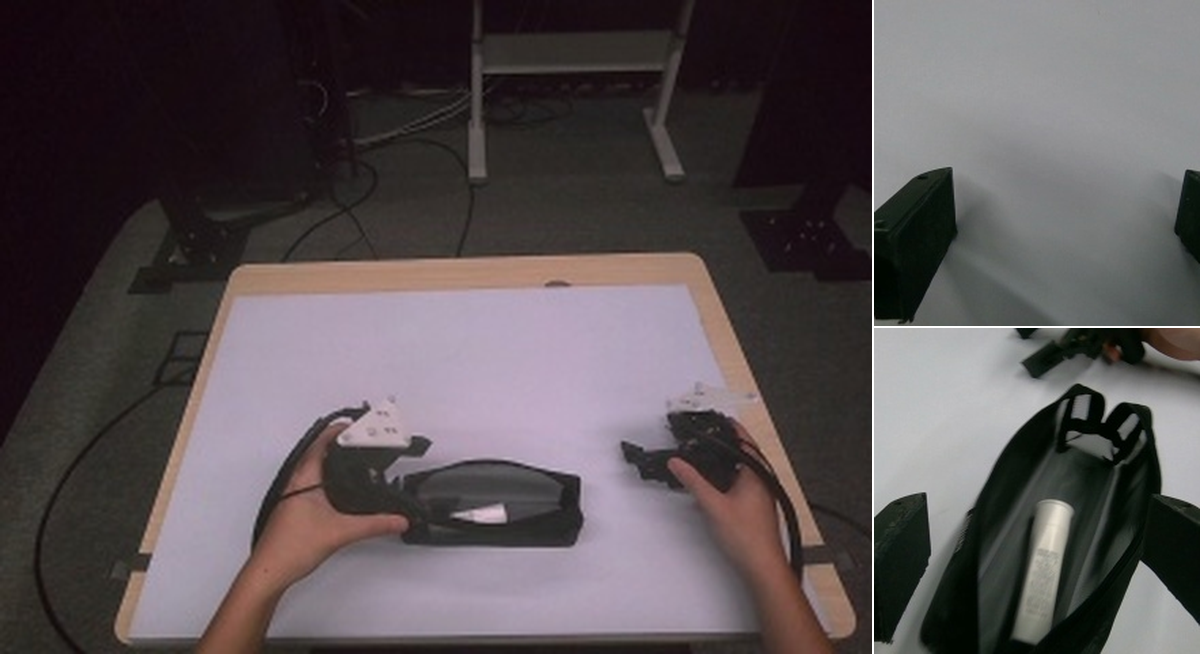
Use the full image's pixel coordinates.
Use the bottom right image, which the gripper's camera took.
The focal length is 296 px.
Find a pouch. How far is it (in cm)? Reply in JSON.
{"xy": [1063, 552], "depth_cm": 20.4}
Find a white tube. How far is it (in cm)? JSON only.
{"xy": [1042, 573], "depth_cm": 19.1}
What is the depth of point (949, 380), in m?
0.30
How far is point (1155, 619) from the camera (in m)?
0.19
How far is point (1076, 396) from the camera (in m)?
0.23
